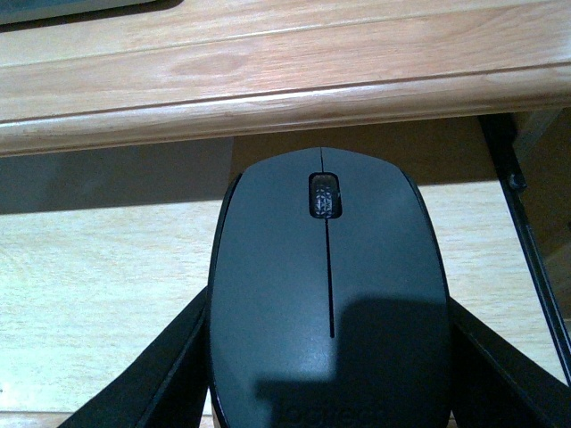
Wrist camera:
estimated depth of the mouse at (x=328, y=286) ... 8.0cm
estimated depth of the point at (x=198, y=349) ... 7.9cm
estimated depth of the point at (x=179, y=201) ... 22.9cm
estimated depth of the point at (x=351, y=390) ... 7.1cm
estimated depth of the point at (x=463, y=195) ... 20.2cm
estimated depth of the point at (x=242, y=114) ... 15.6cm
